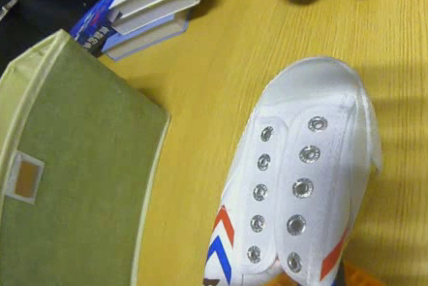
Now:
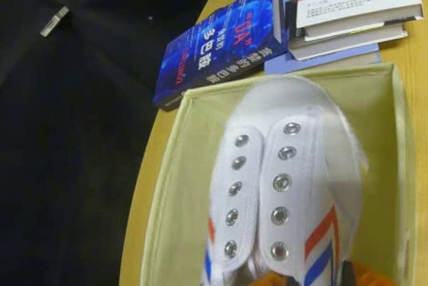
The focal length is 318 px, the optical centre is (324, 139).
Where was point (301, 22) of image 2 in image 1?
[113, 4]
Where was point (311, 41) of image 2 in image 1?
[125, 18]
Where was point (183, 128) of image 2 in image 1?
[4, 93]
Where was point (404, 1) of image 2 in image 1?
out of view
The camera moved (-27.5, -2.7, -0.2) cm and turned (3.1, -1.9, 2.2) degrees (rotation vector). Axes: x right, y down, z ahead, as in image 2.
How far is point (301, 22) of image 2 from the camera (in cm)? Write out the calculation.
In image 1: (113, 4)
Lens distortion: too large to triangulate
Depth by eye ≈ 37.2 cm
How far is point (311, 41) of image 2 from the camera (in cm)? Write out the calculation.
In image 1: (125, 18)
Lens distortion: too large to triangulate
Depth by eye ≈ 39.0 cm
